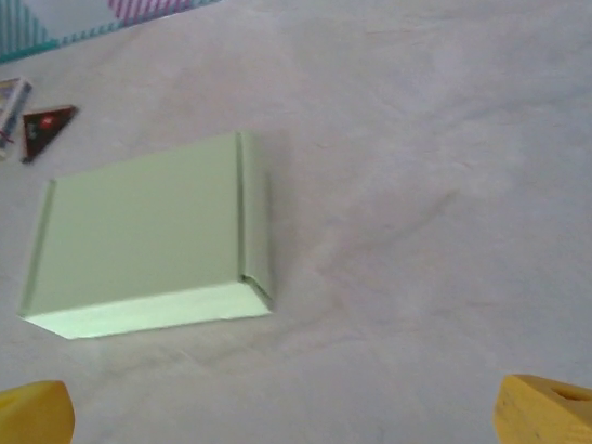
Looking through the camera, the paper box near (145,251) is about 246 mm away.
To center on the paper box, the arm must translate left.
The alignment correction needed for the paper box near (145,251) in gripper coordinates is 77 mm left and 41 mm down.
